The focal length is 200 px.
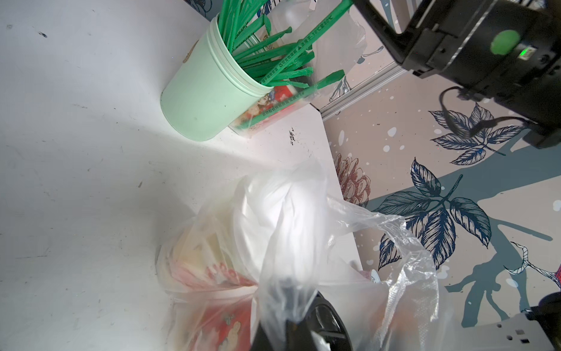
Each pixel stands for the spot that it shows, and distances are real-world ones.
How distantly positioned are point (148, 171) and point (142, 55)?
0.187 meters

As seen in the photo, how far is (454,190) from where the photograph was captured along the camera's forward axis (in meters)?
0.593

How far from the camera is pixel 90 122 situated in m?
0.238

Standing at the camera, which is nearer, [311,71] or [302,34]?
[311,71]

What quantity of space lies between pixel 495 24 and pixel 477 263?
63.8 centimetres

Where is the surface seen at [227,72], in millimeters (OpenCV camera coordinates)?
(-65, -118, 242)

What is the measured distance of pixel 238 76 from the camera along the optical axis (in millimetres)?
244

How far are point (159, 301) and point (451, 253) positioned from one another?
0.726m

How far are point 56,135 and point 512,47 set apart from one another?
0.413 meters

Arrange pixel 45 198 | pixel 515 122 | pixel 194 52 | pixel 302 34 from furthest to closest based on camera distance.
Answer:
pixel 515 122 > pixel 302 34 > pixel 194 52 > pixel 45 198

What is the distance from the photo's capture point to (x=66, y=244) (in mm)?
193

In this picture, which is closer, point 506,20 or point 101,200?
point 506,20

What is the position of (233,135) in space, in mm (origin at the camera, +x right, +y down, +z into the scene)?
(-99, -79, 420)

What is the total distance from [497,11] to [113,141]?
0.387 metres

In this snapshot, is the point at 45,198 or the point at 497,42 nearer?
the point at 497,42

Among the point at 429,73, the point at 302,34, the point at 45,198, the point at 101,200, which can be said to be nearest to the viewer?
the point at 429,73

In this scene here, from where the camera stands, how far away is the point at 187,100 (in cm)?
28.3

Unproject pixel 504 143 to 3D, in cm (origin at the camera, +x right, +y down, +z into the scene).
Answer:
(60.2, -8.1, 53.5)

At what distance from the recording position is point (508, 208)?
0.515 m

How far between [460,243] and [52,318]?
0.812 meters

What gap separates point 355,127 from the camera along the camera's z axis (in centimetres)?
84.7

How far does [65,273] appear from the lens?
18.7 centimetres

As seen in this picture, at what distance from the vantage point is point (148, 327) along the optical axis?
0.219 metres
